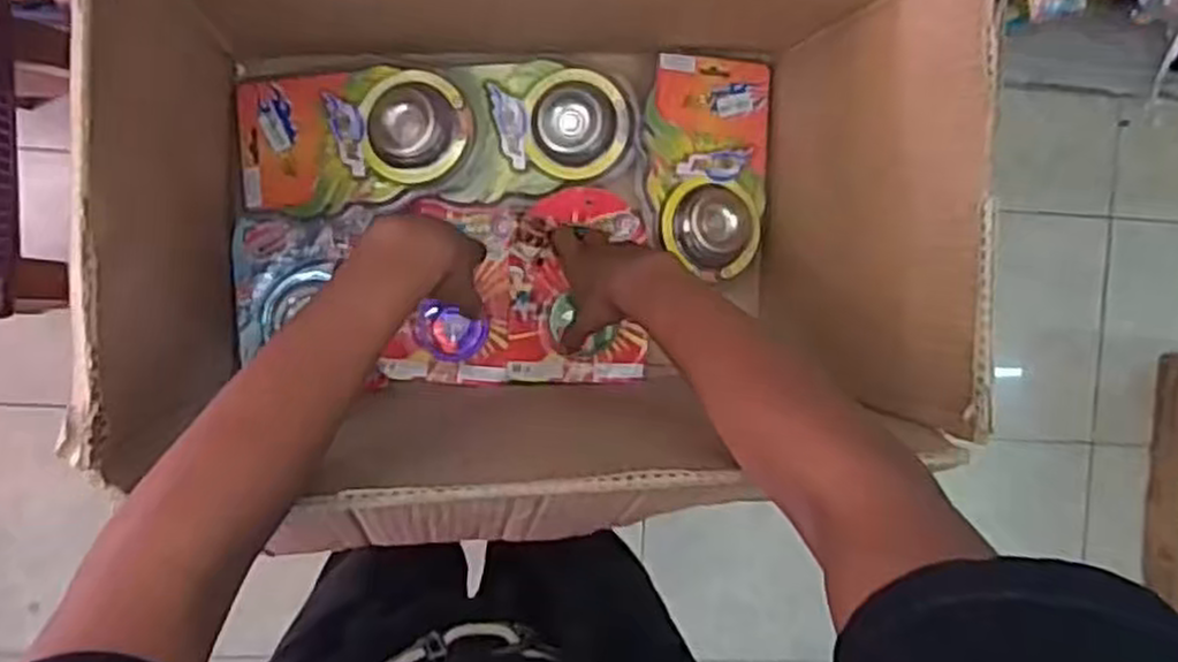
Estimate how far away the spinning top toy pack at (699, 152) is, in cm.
71.3
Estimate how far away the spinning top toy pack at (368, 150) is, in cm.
68.3
